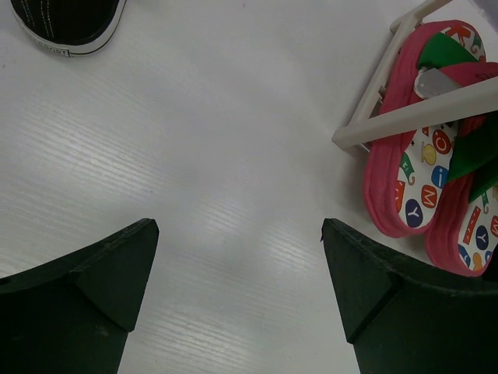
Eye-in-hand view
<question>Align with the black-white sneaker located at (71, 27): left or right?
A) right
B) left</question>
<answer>B) left</answer>
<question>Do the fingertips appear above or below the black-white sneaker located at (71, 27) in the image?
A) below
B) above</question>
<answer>A) below</answer>
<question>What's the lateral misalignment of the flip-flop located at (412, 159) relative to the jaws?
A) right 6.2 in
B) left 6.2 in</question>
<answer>A) right 6.2 in</answer>
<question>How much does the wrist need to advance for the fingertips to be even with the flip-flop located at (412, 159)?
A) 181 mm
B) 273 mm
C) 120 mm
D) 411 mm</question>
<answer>C) 120 mm</answer>
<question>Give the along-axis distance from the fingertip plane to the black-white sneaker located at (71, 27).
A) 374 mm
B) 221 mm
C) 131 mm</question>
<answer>C) 131 mm</answer>
